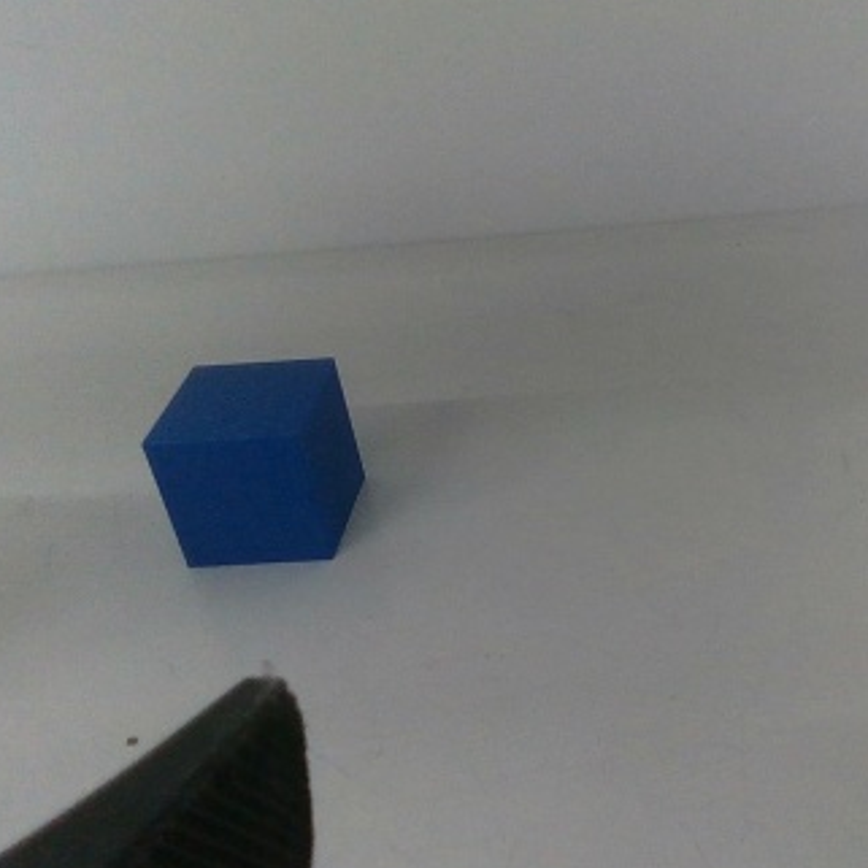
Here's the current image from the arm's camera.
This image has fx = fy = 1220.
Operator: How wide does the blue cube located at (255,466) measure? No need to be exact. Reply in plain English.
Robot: The real width of the blue cube located at (255,466) is roughly 3 in.
